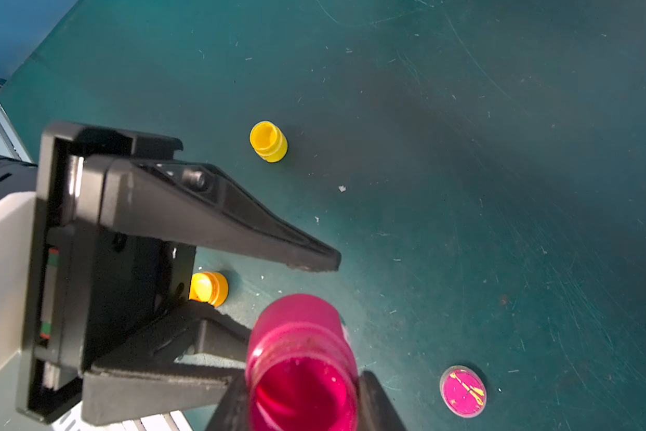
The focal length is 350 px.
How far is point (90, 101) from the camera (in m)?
0.480
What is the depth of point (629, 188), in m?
0.294
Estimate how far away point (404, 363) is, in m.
0.309
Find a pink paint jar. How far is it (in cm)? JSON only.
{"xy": [300, 356], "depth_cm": 8.6}
